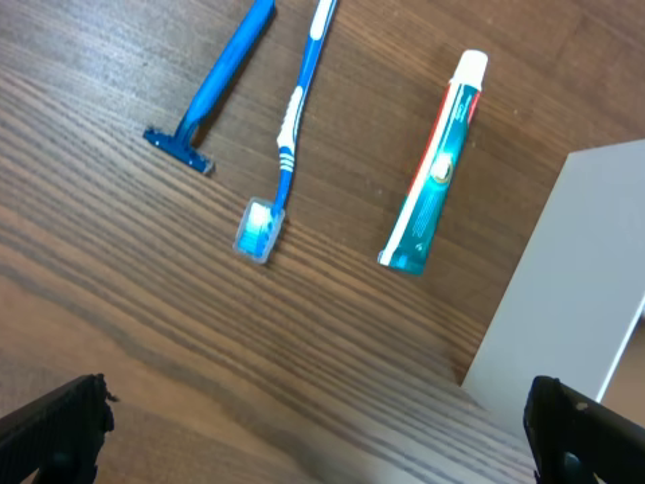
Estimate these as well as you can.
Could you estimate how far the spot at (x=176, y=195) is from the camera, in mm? It's about 269 millimetres away.
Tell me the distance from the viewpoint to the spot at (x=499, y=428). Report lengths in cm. 31 centimetres, roughly.
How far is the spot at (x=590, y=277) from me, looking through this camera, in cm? 24 centimetres from the camera.
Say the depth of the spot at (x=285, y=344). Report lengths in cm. About 29 centimetres from the camera.
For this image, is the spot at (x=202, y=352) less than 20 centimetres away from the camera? No
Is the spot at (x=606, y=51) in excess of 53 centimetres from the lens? No
